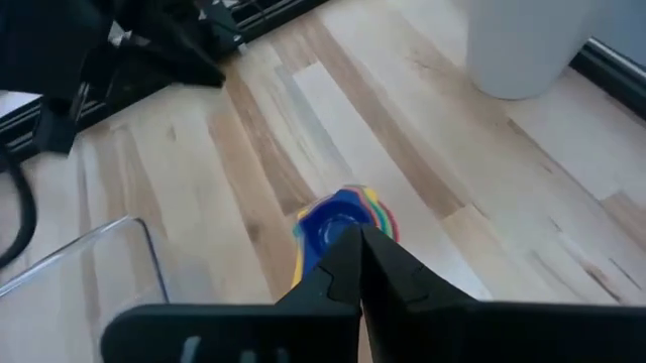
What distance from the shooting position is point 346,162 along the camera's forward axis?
0.369 meters

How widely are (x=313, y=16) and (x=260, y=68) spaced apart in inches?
4.65

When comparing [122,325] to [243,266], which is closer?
[122,325]

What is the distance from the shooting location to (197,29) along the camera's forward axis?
452mm

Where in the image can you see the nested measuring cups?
(338, 227)

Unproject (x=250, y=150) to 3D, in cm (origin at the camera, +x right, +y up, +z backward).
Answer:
(-9.4, 4.0, -40.4)

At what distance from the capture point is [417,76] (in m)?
0.403

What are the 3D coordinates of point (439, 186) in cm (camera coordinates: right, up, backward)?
(11.4, -0.3, -33.4)

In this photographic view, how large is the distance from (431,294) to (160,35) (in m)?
0.230

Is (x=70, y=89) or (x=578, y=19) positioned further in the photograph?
(x=578, y=19)

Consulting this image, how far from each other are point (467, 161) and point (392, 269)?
300mm

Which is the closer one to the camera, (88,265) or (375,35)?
(88,265)

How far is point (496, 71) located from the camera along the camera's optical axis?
33.3cm

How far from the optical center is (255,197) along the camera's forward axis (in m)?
0.373

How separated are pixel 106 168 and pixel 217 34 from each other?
0.240m

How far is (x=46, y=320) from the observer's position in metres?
0.357

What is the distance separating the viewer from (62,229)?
410 millimetres

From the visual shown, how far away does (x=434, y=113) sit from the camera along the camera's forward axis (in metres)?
0.374
